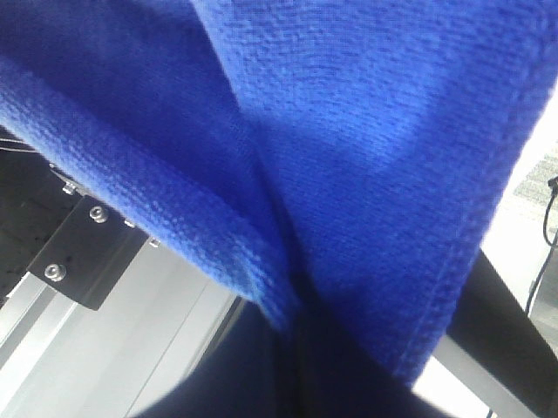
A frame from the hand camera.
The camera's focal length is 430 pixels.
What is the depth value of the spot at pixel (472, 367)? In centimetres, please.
~21.7 cm
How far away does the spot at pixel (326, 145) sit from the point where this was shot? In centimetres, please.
~12.3 cm
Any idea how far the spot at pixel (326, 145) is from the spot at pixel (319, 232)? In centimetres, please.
~2.5 cm
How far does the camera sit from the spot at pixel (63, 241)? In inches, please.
~10.8 in
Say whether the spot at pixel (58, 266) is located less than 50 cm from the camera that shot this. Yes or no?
yes
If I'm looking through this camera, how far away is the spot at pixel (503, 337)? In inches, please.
~8.3 in
